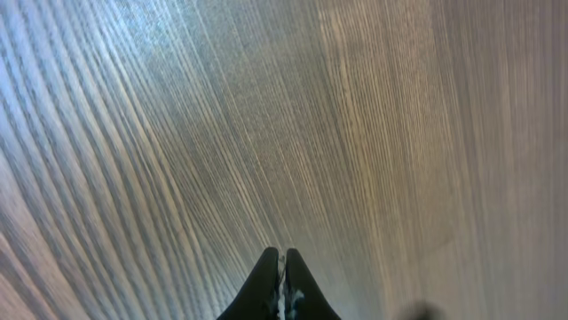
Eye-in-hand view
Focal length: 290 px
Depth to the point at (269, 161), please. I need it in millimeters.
about 192 millimeters
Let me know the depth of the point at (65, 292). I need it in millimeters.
about 158 millimeters
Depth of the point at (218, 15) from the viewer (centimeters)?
about 16.2 centimeters
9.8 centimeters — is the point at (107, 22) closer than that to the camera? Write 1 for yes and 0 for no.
0
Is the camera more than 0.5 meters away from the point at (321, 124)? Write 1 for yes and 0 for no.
0
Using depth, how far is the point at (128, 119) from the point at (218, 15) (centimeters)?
about 7.6 centimeters
